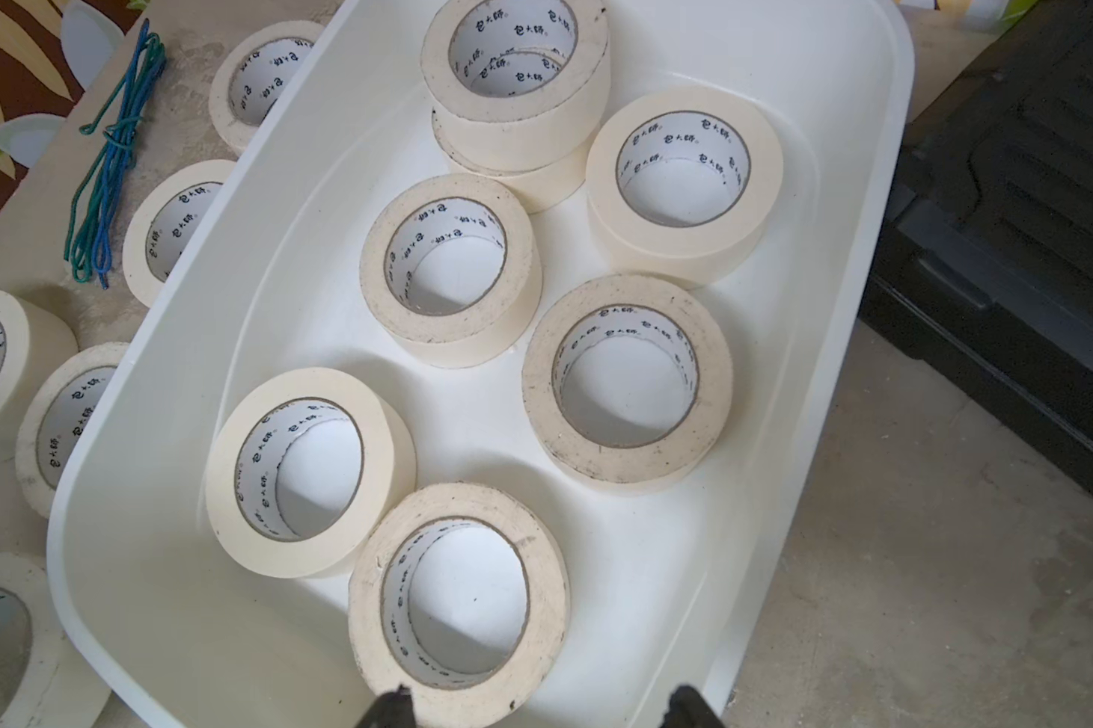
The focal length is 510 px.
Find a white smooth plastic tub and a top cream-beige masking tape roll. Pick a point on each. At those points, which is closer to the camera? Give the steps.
White smooth plastic tub: pixel (219, 648), depth ≈ 26.8 cm
Top cream-beige masking tape roll: pixel (683, 162), depth ≈ 35.2 cm
Comparison: 26.8 < 35.2
Closer: white smooth plastic tub
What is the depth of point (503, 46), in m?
0.347
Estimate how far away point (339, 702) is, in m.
0.276
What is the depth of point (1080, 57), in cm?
25.0
